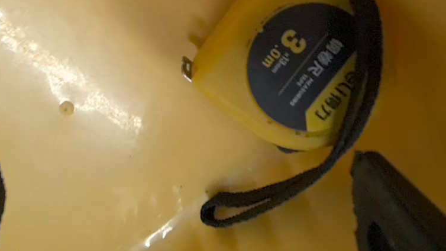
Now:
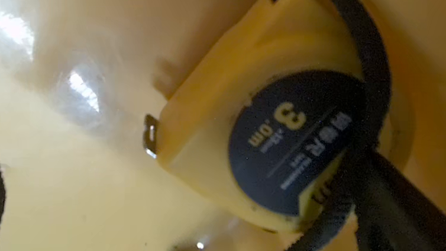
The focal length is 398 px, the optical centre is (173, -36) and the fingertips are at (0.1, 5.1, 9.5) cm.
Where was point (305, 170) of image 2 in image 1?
[308, 88]
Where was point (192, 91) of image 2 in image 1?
[217, 32]
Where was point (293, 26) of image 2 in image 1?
out of view
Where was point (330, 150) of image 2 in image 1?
[327, 71]
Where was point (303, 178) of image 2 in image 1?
[307, 96]
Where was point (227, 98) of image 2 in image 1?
[244, 27]
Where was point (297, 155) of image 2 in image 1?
[301, 75]
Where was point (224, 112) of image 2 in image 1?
[242, 38]
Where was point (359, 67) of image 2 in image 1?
[348, 1]
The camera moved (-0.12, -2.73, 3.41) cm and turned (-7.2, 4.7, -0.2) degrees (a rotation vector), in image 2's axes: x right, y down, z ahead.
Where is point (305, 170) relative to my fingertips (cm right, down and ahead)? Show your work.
Match in image 1: (308, 88)
Lens distortion: small
Corrected for the turn = (308, 88) rotated by (7.2, -4.7, 0.2) degrees = (269, 33)
Shift in y = 33 - 170 = -137 px
Pixels from centre = 33 - (-36) = 69 px
Depth = (focal length * move down - pixels from centre * move ahead) / shift = (398 * (-2.73) - 69 * 3.41) / (-137) = (-1086.54 - 235.29) / (-137) = -1321.83 / (-137) = 9.6 cm
Right of the camera: about 3.2 cm
Down from the camera: about 4.7 cm
From the fingertips = (right, down, depth) - fingertips = (3.2, 4.7, 9.6) - (0.1, 5.1, 9.5) = (3.1, -0.4, 0.1) cm
Between the fingers? maybe
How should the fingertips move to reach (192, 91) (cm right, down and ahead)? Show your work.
Match in image 1: (217, 32)
Lens distortion: small
Corrected for the turn = (217, 32) rotated by (7.2, -4.7, 0.2) degrees = (184, -19)
Shift in y = -19 - 91 = -110 px
Pixels from centre = -19 - (-36) = 17 px
Depth = (focal length * move down - pixels from centre * move ahead) / shift = (398 * (-2.73) - 17 * 3.41) / (-110) = (-1086.54 - 57.97) / (-110) = -1144.51 / (-110) = 10.4 cm
Right of the camera: about 0.5 cm
Down from the camera: about 3.1 cm
From the fingertips = (right, down, depth) - fingertips = (0.5, 3.1, 10.4) - (0.1, 5.1, 9.5) = (0.4, -2.0, 0.9) cm
Between the fingers? no
